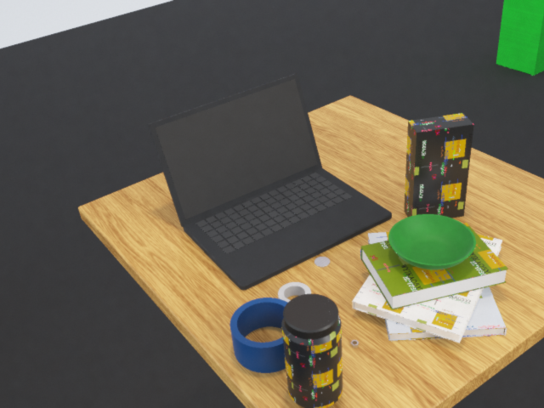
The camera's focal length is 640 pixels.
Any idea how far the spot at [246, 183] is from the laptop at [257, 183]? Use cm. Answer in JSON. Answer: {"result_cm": 2.3}
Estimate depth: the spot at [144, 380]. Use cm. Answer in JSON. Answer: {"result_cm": 197.5}
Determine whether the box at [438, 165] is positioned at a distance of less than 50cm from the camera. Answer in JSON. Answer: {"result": false}
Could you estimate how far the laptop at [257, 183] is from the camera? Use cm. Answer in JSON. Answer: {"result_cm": 118.2}
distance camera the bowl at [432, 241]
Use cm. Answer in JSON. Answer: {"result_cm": 95.6}
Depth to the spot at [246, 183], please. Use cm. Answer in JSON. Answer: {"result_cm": 117.1}
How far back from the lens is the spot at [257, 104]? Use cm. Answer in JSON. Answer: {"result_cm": 116.5}
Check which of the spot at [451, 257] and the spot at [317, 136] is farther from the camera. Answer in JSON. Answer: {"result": "spot at [317, 136]"}
